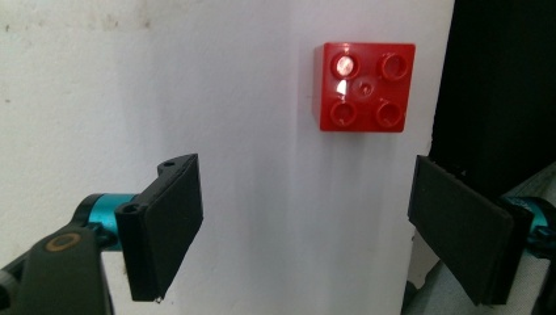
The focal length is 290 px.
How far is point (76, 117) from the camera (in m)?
0.153
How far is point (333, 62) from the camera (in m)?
0.104
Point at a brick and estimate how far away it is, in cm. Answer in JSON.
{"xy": [366, 87], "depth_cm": 10.6}
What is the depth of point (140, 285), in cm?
6.8
